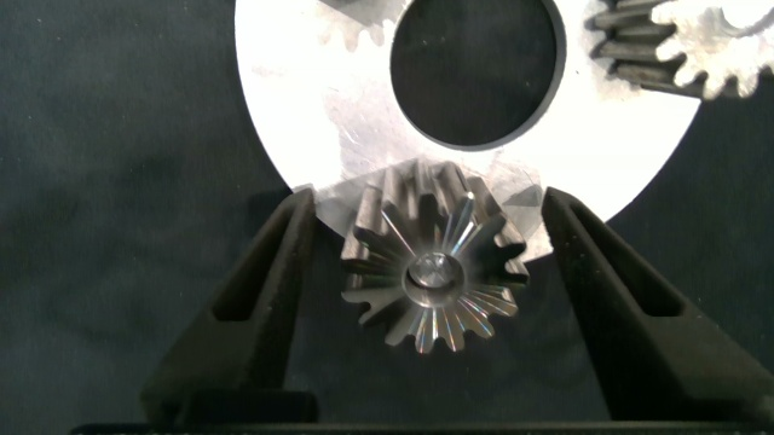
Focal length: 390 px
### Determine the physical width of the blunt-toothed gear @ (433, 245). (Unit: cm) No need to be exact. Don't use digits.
five centimetres

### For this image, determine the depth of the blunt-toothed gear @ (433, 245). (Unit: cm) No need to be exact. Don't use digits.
ten centimetres

